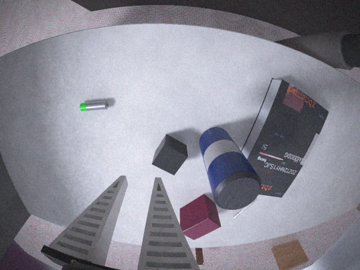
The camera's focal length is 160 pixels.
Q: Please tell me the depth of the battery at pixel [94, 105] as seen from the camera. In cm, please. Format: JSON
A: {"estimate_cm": 23.3}
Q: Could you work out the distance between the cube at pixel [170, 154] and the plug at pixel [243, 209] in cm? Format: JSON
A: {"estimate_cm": 23.5}
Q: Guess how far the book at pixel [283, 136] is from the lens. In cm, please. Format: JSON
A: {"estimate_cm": 23.8}
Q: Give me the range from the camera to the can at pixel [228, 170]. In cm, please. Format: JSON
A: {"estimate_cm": 15.1}
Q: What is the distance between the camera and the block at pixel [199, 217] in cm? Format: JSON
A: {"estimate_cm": 27.2}
